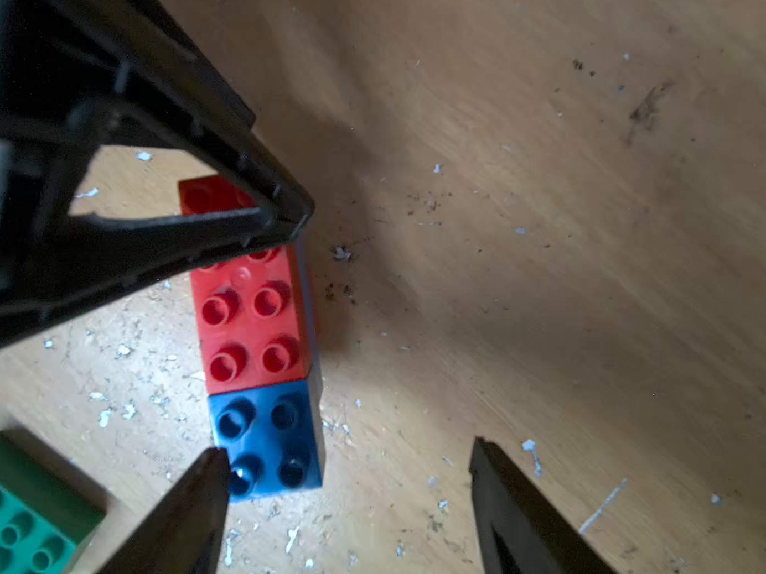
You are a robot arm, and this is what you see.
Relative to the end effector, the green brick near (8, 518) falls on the left.
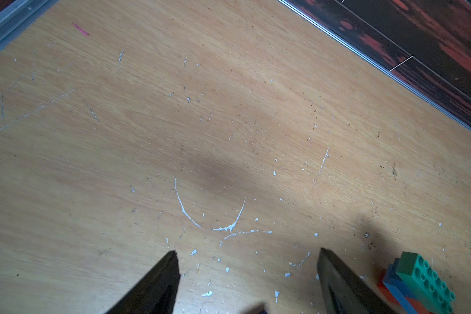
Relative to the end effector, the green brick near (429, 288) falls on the right.
